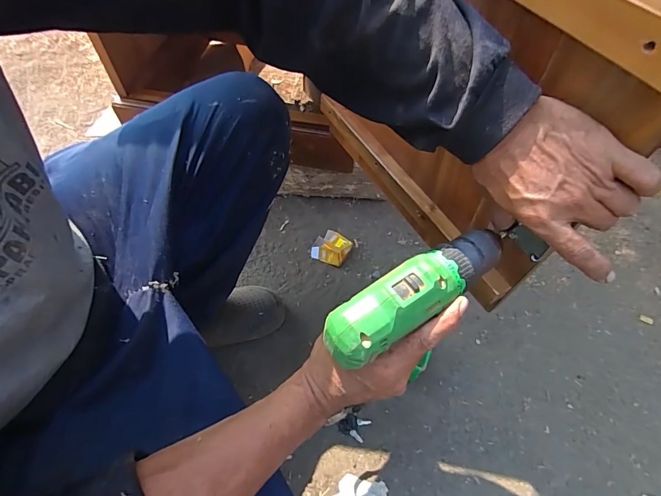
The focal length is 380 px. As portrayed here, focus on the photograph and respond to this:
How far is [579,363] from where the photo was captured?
67.1cm

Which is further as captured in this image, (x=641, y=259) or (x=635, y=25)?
(x=641, y=259)

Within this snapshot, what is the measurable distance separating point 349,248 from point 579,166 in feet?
1.768

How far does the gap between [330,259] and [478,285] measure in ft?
1.241

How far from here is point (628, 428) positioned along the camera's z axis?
0.623 m

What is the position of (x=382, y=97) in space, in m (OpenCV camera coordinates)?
(0.042, -0.121, 0.302)

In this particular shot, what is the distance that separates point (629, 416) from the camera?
24.96 inches

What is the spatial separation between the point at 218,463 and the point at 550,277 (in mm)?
740

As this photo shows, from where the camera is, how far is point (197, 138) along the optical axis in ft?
1.368

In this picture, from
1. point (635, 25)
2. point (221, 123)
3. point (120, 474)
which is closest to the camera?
point (635, 25)

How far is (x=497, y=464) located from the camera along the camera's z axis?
58.2 centimetres

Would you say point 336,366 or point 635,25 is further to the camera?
point 336,366

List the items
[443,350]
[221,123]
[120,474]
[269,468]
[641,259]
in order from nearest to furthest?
[120,474] < [269,468] < [221,123] < [443,350] < [641,259]

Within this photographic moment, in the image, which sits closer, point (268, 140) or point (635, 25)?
point (635, 25)

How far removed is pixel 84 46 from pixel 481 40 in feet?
5.211

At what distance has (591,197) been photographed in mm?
268

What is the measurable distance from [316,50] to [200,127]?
0.185m

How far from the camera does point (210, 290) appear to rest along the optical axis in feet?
1.911

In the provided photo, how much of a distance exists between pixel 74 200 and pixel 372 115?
0.348 meters

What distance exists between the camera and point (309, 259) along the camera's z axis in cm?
80.3

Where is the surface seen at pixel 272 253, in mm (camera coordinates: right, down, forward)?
(-125, 11, 815)

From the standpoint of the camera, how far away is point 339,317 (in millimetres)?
287

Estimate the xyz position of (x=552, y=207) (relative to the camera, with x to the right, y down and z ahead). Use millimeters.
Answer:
(161, -30, 273)
